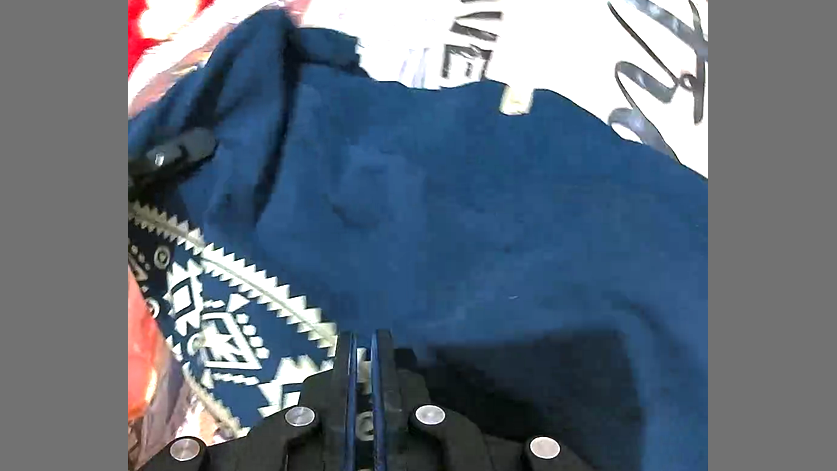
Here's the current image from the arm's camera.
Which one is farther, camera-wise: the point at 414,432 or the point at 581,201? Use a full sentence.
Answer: When the point at 414,432 and the point at 581,201 are compared by camera distance, the farther is the point at 581,201.
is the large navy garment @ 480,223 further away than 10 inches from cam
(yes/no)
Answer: no
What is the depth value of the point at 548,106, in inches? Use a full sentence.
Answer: Looking through the camera, the point at 548,106 is about 7.0 inches away.
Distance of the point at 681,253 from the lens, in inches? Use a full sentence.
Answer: The z-distance from the camera to the point at 681,253 is 5.2 inches.
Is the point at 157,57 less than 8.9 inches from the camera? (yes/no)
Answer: no
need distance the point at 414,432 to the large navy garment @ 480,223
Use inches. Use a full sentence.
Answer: Between the point at 414,432 and the large navy garment @ 480,223, the distance is 4.2 inches.
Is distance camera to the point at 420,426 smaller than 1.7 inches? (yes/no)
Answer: no
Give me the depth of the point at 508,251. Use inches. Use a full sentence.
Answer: The camera is separated from the point at 508,251 by 6.1 inches.
